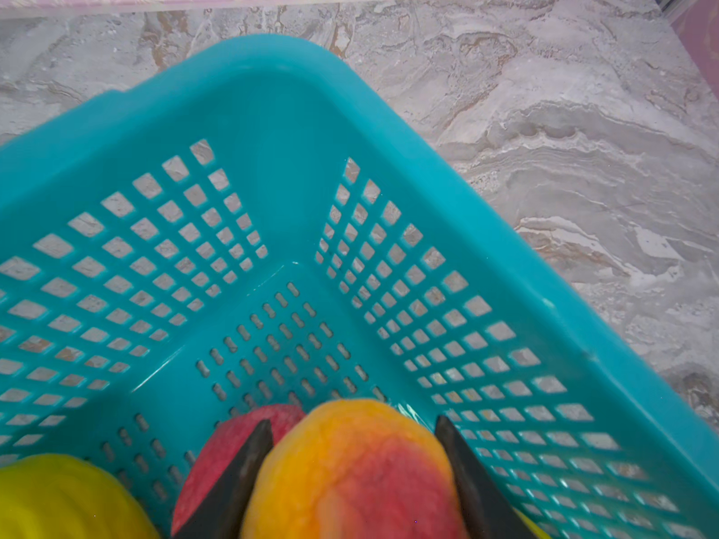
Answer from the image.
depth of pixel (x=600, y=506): 0.128 meters.
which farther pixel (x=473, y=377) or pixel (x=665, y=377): Pixel (x=665, y=377).
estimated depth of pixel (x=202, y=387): 0.160 meters.
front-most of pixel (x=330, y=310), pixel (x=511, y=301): Pixel (x=511, y=301).
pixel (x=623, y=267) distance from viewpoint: 0.222 meters.
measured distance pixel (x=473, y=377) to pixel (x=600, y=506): 0.069 meters.
